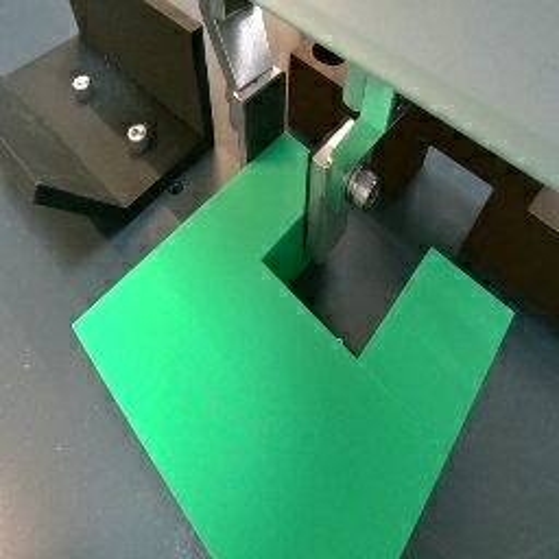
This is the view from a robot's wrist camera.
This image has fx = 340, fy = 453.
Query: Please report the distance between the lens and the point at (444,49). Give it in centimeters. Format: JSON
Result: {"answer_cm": 6.3}
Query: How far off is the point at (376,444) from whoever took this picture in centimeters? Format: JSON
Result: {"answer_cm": 9.4}
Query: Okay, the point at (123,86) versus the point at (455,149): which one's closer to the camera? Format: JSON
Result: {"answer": "point at (455,149)"}
